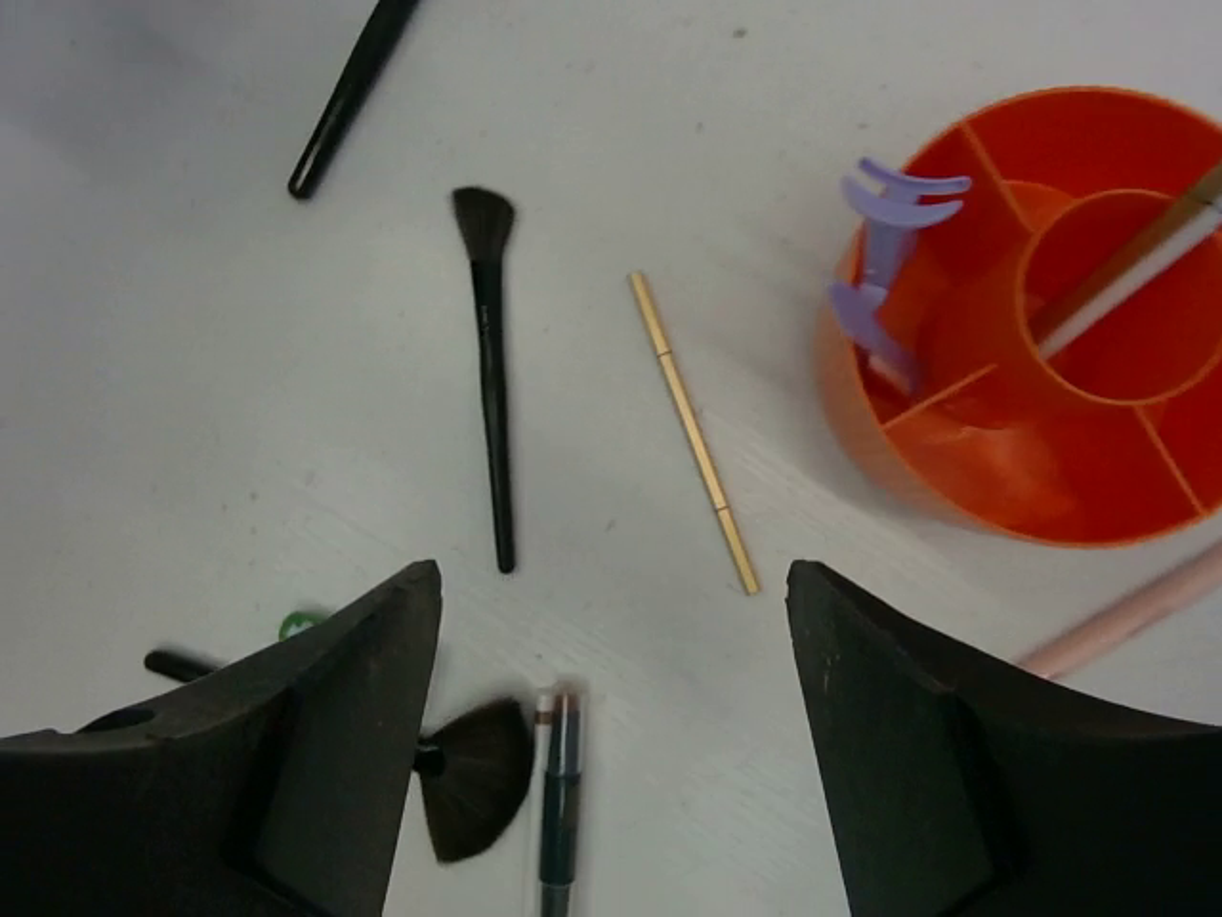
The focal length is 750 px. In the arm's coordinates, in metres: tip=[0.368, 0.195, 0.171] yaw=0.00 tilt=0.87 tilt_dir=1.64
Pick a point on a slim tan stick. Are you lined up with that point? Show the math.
Slim tan stick: at (638, 281)
Where the gripper would land, going straight down: (648, 527)
Offset right in the image ≈ -0.003 m
Offset up in the image ≈ 0.110 m
Image right, in the arm's axes = (cos(yaw), sin(yaw)) = (cos(0.00), sin(0.00)) = (1.000, 0.000)
Image up, in the arm's axes = (-sin(yaw), cos(yaw)) = (0.000, 1.000)
Move = offset right × image right + offset up × image up = -0.003 × (1.000, 0.000) + 0.110 × (0.000, 1.000) = (-0.003, 0.110) m
Target = tip + move = (0.368, 0.195) + (-0.003, 0.110) = (0.365, 0.305) m
Distance to move = √((-0.003)² + 0.110²) = 0.110 m
Lined up (within 0.02 m)? 0.110 ≥ 0.02, so no
